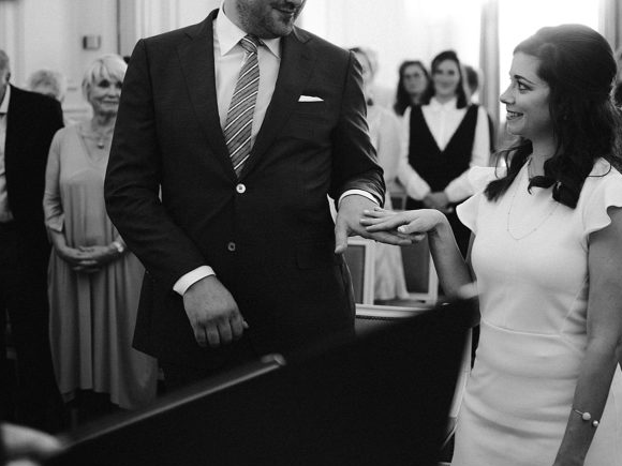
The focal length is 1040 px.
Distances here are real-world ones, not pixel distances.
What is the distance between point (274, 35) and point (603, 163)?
0.71 m

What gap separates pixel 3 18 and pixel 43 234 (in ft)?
7.75

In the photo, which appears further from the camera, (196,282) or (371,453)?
(196,282)

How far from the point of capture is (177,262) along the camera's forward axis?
205 centimetres

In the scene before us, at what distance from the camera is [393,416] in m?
0.74

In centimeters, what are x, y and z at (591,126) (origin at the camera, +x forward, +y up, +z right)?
(207, 21, 56)

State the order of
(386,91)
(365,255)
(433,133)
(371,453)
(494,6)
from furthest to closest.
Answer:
(494,6) → (386,91) → (433,133) → (365,255) → (371,453)

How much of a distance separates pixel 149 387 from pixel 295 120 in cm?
232

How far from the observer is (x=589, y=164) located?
203cm

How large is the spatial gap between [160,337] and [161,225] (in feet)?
0.80

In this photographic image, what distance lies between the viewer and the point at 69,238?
14.0ft

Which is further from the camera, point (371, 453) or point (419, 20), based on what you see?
point (419, 20)

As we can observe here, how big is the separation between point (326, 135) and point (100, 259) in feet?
7.26

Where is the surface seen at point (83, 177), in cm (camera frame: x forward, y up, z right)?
(422, 23, -93)

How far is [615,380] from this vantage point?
83.1 inches

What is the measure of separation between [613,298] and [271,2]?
2.88ft

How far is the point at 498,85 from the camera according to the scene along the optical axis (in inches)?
478

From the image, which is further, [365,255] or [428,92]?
[428,92]

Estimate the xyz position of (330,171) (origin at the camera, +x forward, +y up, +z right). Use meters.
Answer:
(2.22, 0.13, 0.04)

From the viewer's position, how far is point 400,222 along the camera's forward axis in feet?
6.46

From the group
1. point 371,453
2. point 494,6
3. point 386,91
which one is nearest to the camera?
point 371,453

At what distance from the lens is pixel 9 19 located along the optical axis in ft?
20.0

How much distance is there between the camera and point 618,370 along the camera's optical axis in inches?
87.6
